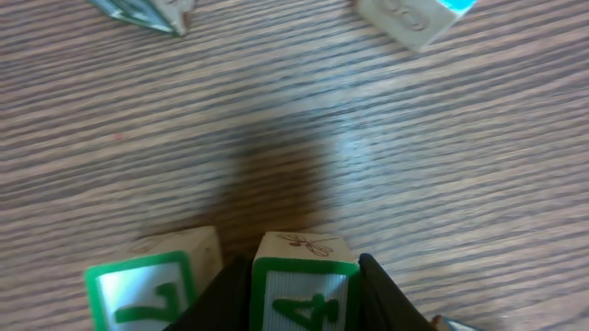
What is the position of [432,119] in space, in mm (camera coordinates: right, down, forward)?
(51, -17, 112)

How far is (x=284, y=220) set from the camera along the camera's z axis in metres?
0.112

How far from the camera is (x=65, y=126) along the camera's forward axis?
0.366 feet

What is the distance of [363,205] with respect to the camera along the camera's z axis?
112mm

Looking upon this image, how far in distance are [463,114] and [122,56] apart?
0.427 feet

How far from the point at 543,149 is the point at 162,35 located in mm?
151

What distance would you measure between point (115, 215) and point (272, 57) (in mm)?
84

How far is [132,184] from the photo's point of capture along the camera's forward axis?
0.367 feet

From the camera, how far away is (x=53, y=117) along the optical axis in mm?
112

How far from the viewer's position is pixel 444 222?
11.3 centimetres

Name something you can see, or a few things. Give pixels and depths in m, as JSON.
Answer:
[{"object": "green-edged cube", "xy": [305, 299], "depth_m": 0.076}]

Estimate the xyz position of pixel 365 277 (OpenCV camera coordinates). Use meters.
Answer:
(0.018, 0.029, 0.078)

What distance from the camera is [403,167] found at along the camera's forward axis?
0.369 ft

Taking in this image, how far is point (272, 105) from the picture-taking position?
11.2 cm

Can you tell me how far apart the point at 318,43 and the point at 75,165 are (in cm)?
10.2
